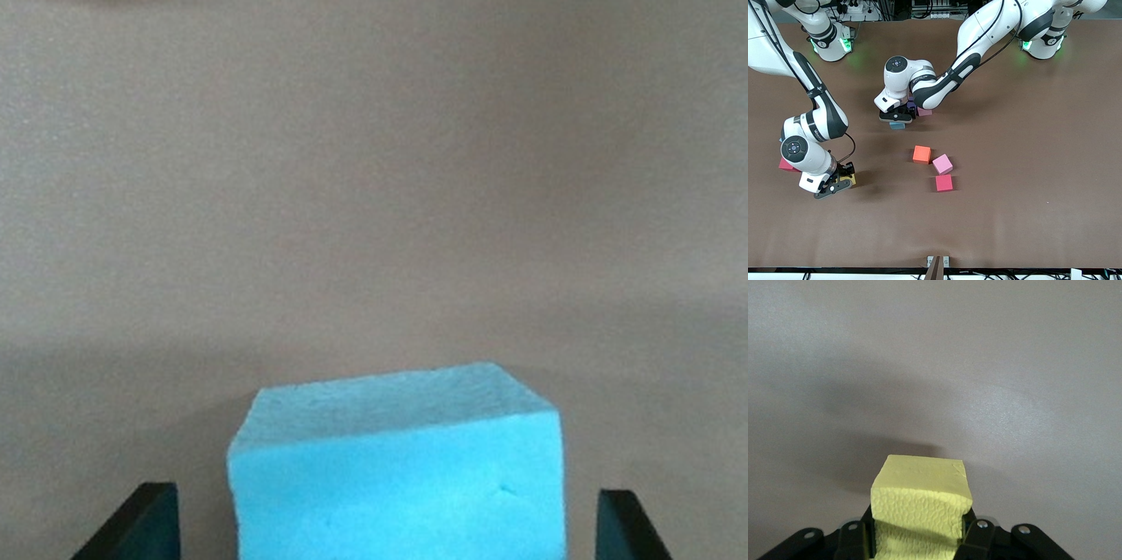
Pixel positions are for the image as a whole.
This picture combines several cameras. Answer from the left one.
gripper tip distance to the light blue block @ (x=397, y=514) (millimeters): 50
